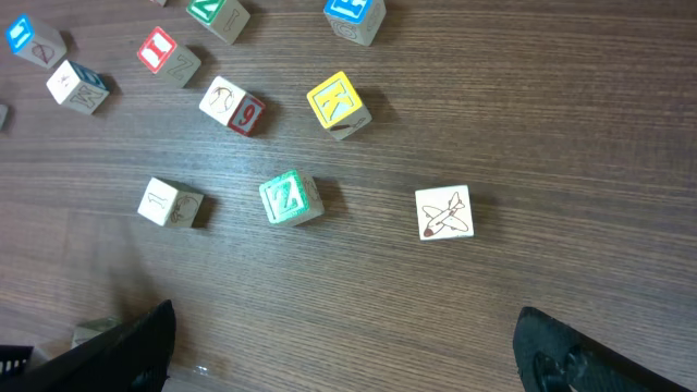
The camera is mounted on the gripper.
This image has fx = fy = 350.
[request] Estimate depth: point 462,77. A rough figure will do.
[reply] 24 cm
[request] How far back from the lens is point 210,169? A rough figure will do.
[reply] 29 cm
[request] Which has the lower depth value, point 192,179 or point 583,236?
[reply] point 583,236
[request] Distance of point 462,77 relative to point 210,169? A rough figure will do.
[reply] 20 cm
